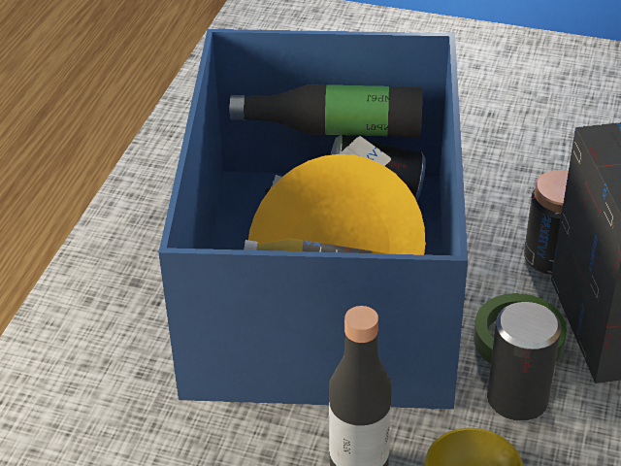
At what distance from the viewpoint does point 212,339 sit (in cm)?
127.4

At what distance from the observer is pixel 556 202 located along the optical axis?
1.40 m

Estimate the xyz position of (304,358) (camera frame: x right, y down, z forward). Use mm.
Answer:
(-7, 132, 1286)

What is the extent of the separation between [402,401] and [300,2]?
0.84 metres

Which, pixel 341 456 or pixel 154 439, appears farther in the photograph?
pixel 154 439

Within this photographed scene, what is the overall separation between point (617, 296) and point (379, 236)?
261 mm

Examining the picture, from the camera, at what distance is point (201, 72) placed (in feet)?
4.67

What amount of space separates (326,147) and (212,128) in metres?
0.17

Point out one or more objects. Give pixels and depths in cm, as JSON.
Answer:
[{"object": "bottle", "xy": [360, 397], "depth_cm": 114.5}]

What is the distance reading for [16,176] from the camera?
287.7 centimetres

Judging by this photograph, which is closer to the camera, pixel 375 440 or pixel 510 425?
pixel 375 440

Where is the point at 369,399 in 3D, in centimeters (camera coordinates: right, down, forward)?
(5.5, 15.5, 114.7)

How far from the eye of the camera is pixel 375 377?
114.2 cm

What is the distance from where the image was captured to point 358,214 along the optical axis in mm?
1357

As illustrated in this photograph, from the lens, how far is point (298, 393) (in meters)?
1.32

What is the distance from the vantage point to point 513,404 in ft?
4.24

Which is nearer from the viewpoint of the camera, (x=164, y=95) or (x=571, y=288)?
(x=571, y=288)

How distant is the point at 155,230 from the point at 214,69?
0.22m
